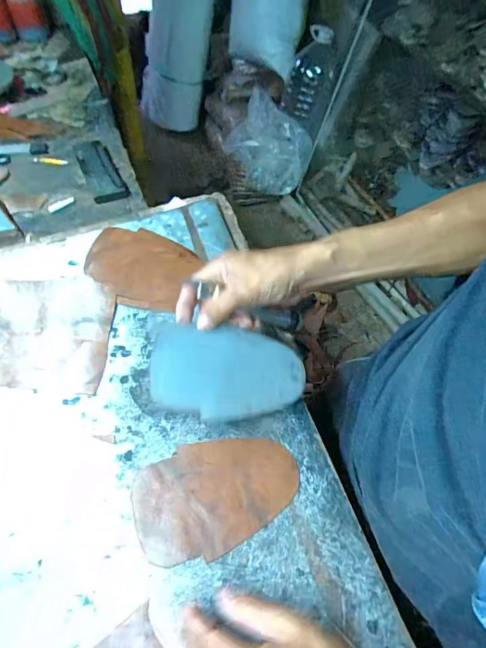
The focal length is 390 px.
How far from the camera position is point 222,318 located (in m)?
0.39

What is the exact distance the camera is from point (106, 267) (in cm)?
51.3

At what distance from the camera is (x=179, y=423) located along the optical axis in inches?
16.85

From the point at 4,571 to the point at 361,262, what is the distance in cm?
43.7

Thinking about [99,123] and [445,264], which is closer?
[445,264]

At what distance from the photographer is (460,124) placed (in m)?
1.34

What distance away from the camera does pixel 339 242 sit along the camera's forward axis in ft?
1.23

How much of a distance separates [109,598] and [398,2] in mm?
1769

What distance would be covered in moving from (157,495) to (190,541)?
2.07 inches

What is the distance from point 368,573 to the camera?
0.36 metres

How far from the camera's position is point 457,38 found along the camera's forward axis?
4.083ft

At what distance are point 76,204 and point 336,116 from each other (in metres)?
1.40

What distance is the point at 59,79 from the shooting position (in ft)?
2.68

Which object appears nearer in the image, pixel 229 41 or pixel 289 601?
pixel 289 601

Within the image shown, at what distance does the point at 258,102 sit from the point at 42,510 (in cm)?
185.2

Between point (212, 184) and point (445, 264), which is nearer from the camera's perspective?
point (445, 264)

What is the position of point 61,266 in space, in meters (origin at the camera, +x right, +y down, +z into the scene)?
(-0.241, -0.076, 0.518)

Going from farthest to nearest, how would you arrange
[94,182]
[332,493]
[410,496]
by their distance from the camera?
[94,182] → [332,493] → [410,496]

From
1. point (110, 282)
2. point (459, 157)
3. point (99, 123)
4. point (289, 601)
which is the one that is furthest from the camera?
point (459, 157)

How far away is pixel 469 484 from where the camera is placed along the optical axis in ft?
0.82

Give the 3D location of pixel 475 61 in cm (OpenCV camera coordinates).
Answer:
(73.8, -83.2, 123.8)

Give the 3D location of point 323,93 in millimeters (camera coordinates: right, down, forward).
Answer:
(329, -943, 1600)

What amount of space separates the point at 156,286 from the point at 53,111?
1.702ft
